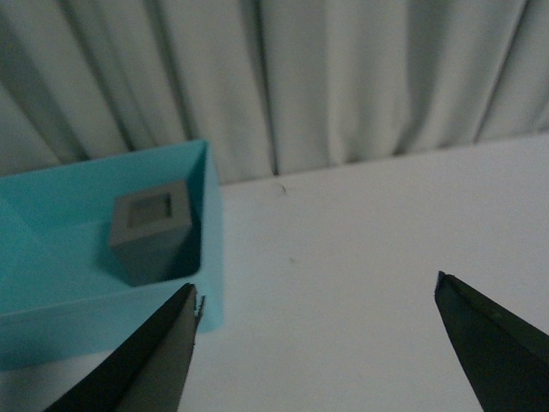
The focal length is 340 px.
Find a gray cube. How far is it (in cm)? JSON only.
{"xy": [151, 227], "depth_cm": 37.5}
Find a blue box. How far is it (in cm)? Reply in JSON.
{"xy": [67, 253], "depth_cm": 48.6}
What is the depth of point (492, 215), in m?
0.435
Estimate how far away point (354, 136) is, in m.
0.529
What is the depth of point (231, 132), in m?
0.492
